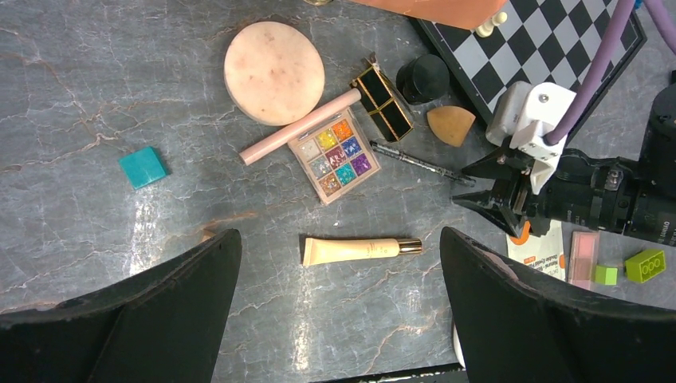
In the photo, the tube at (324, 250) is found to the left of the gripper.
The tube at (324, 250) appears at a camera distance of 12.9 inches.
